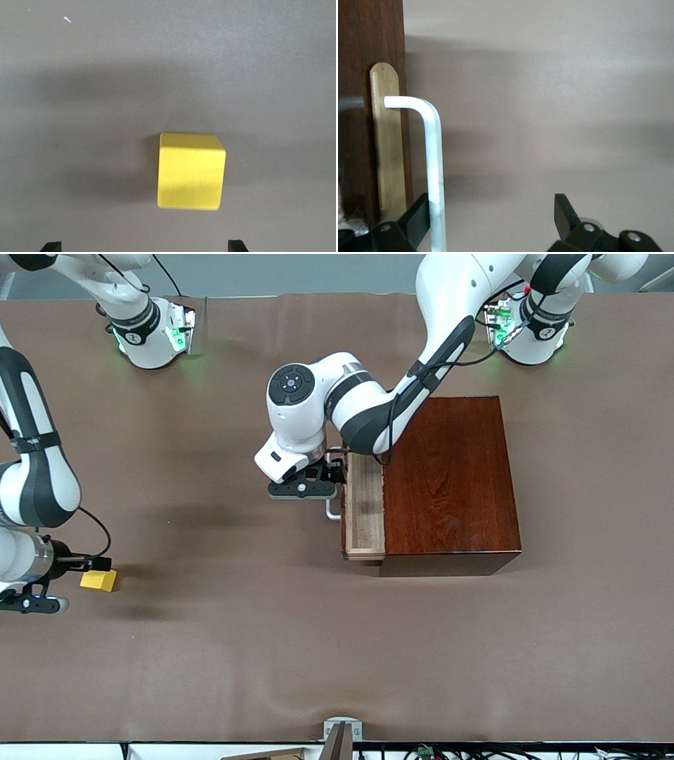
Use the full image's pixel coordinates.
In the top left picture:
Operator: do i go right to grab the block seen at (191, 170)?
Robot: Yes
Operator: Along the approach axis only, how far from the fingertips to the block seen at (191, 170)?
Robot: About 5.3 cm
